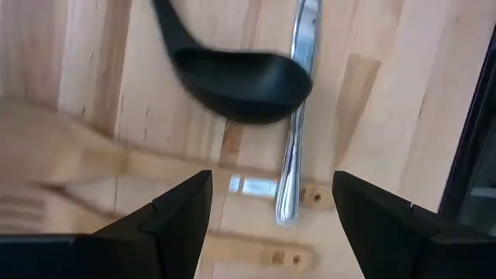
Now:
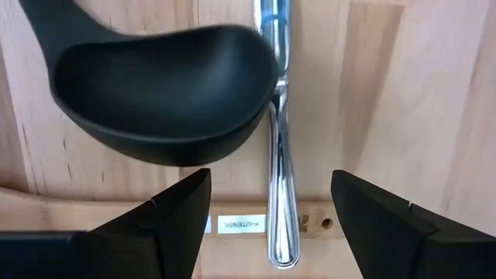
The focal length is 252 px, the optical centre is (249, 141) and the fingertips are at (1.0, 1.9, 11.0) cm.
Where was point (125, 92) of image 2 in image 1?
[205, 81]
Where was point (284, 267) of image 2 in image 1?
[285, 227]
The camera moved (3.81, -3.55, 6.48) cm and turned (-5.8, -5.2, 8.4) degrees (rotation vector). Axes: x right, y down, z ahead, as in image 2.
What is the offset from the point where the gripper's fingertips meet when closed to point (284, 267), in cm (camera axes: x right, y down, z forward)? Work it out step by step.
Same point in image 1: (285, 227)
Lens distortion: small
With the camera's turn undone = (285, 227) rotated by (5.8, 5.2, -8.4) degrees = (318, 193)
Disparity in y = 193 - 267 = -74 px
Pixels from centre = 193 - 141 = 52 px
Depth = (focal length · move down - pixels from centre · move ahead) / disparity = (252 · (-3.55) - 52 · 6.48) / (-74) = (-894.6 - 336.96) / (-74) = -1231.56 / (-74) = 16.6 cm
Right of the camera = (x - centre x) · depth / focal length = (284 - 249) · 16.6 / 252 = 2.3 cm
Down from the camera = (y - centre y) · depth / focal length = (267 - 141) · 16.6 / 252 = 8.3 cm
Offset = (right, down, depth) - fingertips = (2.3, 8.3, 16.6) - (1.0, 1.9, 11.0) = (1.3, 6.4, 5.6) cm
Is that point where the fingertips would close? no
